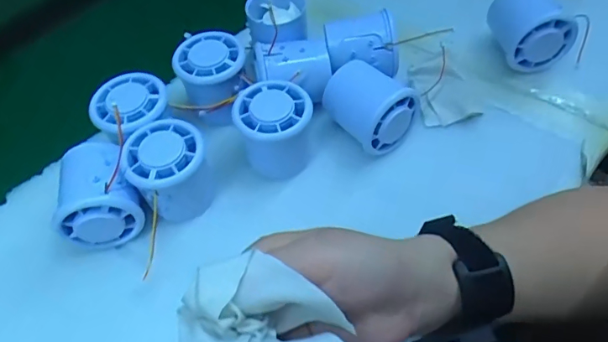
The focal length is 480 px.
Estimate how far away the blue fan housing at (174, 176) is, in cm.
34.2
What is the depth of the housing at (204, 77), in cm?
38.5
